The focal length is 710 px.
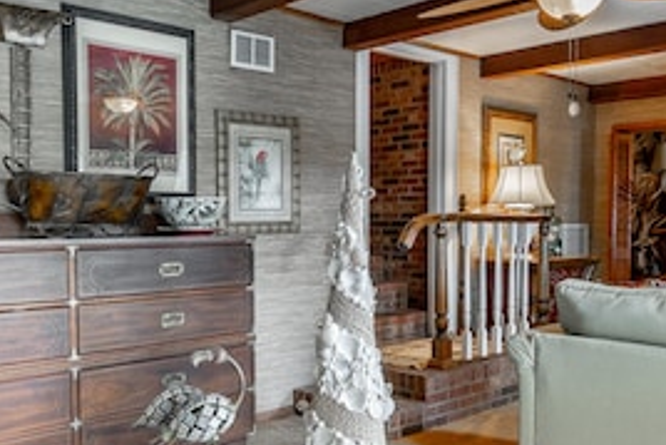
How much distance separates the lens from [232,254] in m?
3.33

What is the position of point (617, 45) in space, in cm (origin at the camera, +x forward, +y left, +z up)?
(525, -203, 125)

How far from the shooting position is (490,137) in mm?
6052

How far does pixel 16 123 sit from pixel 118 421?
4.63ft

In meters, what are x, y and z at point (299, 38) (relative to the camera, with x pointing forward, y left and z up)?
(4.43, 0.21, 1.11)

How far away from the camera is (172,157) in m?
3.74

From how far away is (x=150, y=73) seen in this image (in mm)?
3670

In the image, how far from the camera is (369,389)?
1489 millimetres

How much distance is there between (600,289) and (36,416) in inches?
88.0

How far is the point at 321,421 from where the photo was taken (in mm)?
1501

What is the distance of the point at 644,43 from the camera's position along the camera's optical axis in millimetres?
5126

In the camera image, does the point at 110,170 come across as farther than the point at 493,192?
No

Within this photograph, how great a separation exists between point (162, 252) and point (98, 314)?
0.39 metres

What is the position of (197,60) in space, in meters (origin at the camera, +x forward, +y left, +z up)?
(3.90, 0.74, 0.87)

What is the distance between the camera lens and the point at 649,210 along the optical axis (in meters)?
8.45

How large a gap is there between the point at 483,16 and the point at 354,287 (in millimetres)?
2932

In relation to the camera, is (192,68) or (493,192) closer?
(192,68)

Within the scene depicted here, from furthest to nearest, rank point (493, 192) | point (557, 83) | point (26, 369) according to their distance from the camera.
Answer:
point (557, 83)
point (493, 192)
point (26, 369)

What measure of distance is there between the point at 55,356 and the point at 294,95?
2.23m

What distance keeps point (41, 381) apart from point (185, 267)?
77 centimetres

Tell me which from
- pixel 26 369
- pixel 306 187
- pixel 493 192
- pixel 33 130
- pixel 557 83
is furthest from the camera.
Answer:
pixel 557 83

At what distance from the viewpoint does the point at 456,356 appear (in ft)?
14.1

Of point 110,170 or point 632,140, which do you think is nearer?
point 110,170
